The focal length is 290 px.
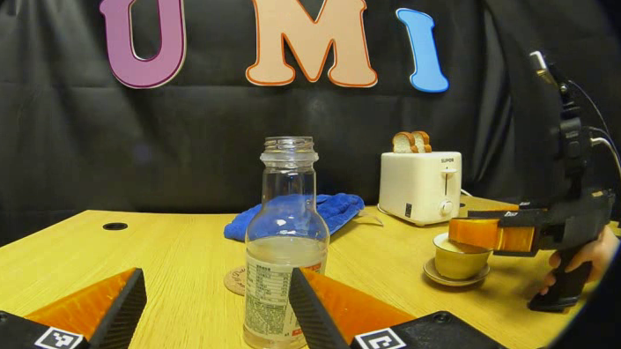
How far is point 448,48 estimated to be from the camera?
0.755m

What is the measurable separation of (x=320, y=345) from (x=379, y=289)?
234mm

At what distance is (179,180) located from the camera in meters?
0.570

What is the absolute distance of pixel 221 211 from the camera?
24.42 inches

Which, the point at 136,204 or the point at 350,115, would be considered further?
the point at 350,115

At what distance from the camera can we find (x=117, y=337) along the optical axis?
0.244 feet

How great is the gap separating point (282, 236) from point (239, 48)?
53.8cm

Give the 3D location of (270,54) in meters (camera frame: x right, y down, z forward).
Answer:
(-0.074, -0.303, 0.574)

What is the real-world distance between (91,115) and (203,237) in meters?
0.405

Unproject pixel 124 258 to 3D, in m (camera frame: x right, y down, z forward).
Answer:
(-0.258, 0.149, 0.329)

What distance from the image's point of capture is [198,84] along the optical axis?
0.537 meters

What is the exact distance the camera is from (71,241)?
340 millimetres

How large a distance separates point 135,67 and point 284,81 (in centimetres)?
33.7

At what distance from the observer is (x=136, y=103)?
1.649ft

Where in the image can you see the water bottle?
(284, 243)

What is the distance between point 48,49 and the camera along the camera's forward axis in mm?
392

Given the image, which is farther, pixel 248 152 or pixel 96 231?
pixel 248 152

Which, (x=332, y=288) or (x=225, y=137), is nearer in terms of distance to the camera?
(x=332, y=288)
